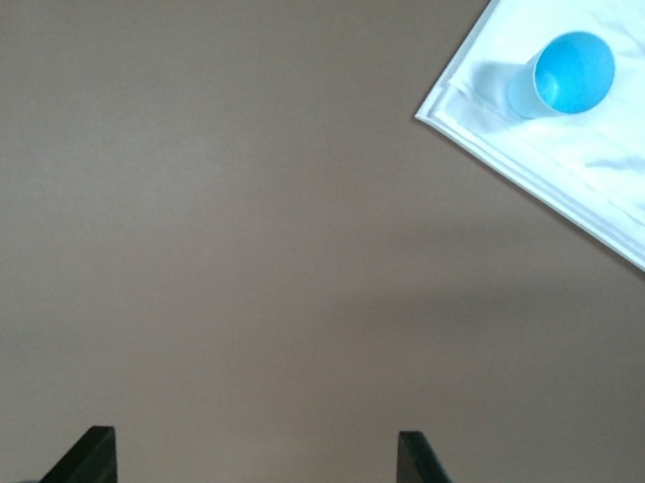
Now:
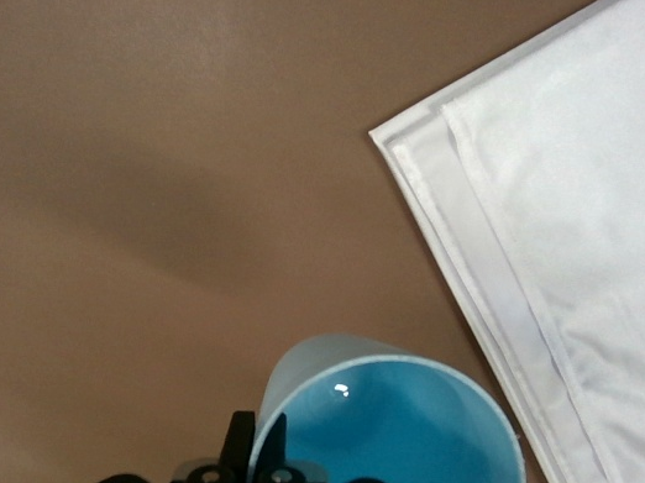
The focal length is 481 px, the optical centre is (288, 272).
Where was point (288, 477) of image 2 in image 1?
on the gripper
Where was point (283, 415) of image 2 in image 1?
on the gripper
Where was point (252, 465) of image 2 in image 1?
on the gripper
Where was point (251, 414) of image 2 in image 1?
on the gripper
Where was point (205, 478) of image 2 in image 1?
on the gripper
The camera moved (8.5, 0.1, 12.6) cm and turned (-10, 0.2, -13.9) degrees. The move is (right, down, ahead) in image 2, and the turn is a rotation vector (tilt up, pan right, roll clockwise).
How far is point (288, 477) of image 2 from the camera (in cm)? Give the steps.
Match in image 1: it moves with the camera, so can't triangulate
Depth by eye ≈ 11.8 cm
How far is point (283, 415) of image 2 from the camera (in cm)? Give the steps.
Match in image 1: it moves with the camera, so can't triangulate
Depth by eye ≈ 15.5 cm
